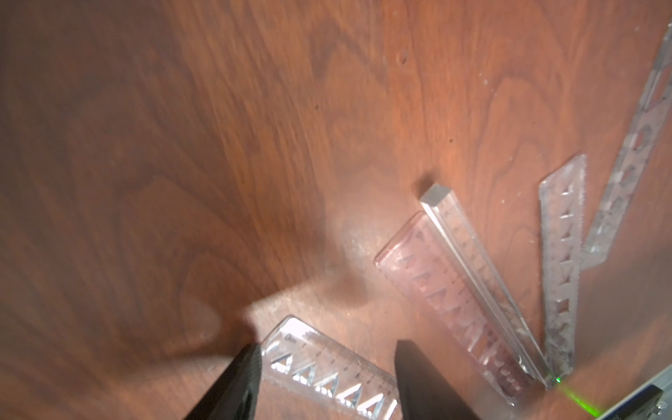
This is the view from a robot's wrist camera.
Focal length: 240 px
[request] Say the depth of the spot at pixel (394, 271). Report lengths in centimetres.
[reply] It's 10.9cm away.
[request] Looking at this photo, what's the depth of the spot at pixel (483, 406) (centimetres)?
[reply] Approximately 18.5cm.
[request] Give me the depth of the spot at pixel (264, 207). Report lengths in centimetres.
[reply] The depth is 8.1cm.
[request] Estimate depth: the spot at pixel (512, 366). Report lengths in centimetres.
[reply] The camera is 17.7cm from the spot at pixel (512, 366).
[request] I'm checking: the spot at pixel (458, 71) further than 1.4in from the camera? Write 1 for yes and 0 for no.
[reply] 1
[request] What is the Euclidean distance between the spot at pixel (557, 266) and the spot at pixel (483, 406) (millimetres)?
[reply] Straight line: 118mm.
